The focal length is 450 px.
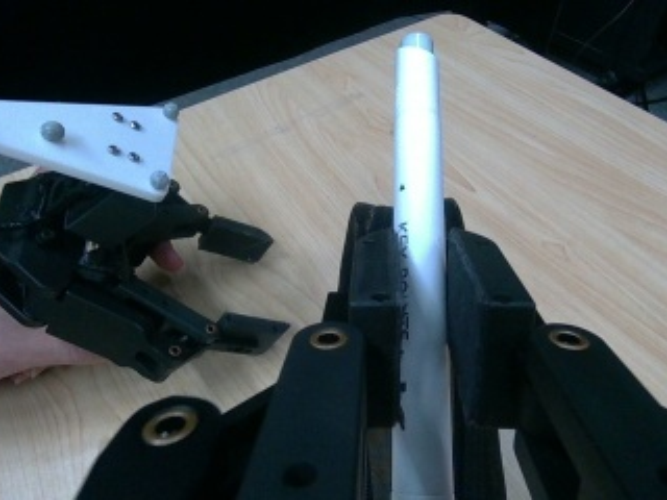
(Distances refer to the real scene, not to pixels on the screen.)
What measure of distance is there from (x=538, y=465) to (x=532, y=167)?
1.042ft

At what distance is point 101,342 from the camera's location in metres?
0.201

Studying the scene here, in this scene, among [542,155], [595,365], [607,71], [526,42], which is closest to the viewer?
[595,365]

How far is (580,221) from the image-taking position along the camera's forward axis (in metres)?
0.304

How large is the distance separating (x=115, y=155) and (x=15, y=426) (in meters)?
0.167

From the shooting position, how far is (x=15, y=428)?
0.247 metres

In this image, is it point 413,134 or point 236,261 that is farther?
point 236,261

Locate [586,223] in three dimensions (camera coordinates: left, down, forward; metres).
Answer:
(-0.178, -0.018, 0.303)

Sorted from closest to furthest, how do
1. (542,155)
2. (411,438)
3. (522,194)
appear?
(411,438) < (522,194) < (542,155)

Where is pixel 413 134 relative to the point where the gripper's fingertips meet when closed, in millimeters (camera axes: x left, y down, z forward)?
(-1, -36, 3)

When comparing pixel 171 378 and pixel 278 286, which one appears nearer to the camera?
pixel 171 378

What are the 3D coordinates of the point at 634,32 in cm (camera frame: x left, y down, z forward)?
(-84.3, -61.2, 118.6)

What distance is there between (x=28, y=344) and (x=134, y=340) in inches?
1.88

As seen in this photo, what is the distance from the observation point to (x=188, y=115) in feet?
1.357

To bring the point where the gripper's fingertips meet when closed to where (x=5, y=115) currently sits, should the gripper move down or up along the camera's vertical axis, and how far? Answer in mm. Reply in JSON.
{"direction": "up", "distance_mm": 49}

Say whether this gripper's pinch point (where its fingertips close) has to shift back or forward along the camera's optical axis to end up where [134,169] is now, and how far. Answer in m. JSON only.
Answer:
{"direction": "forward", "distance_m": 0.064}

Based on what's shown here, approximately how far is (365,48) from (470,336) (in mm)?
452

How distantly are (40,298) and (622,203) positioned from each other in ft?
1.157

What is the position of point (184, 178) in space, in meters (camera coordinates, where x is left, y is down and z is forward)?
(0.114, -0.056, 0.362)

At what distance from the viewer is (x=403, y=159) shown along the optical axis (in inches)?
4.40

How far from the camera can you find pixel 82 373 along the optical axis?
0.262 metres

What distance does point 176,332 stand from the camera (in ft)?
0.704

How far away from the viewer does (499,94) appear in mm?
405

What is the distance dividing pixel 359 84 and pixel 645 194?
0.264 metres

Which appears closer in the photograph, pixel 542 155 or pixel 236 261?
pixel 236 261

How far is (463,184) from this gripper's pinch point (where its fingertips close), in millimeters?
246

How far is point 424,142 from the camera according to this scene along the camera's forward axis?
11.2 centimetres
